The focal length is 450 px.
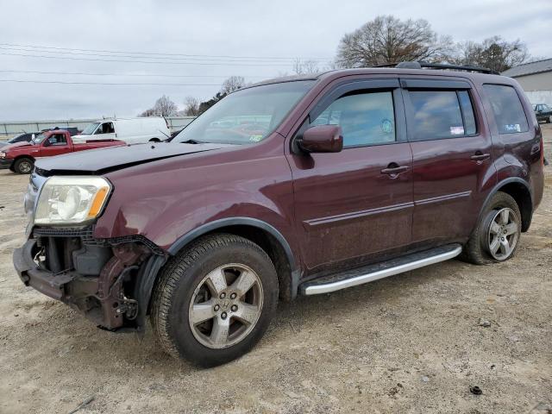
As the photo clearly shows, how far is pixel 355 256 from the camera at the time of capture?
3.42 meters

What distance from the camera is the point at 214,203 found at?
8.86 ft

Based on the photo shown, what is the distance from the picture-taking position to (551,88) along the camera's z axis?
57375 mm

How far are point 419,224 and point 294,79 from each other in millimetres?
1563

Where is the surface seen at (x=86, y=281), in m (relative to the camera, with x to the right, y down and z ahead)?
(-1.05, 0.42, 2.52)

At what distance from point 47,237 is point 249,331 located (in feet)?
4.55

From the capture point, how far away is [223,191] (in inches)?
108

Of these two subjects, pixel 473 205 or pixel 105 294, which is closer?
pixel 105 294

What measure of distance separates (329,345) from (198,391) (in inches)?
37.1

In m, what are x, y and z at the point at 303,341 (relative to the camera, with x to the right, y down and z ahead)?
(0.19, 0.94, 3.16)

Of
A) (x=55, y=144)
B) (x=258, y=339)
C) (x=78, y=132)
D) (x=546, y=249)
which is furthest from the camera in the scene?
(x=78, y=132)

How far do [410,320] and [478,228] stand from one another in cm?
146

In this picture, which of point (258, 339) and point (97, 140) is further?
point (97, 140)

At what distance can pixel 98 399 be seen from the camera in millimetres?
2584

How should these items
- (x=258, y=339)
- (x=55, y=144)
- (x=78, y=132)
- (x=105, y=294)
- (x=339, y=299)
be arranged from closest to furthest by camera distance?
(x=105, y=294) → (x=258, y=339) → (x=339, y=299) → (x=55, y=144) → (x=78, y=132)

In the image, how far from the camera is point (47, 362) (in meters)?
3.01

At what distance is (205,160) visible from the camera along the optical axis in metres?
2.78

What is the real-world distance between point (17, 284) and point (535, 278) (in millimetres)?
4935

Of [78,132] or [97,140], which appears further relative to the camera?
[78,132]

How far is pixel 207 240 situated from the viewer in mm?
2738

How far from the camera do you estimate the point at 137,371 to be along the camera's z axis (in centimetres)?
287

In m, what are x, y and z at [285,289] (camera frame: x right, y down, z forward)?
(0.07, 0.58, 3.16)

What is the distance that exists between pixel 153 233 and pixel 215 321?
2.34 feet
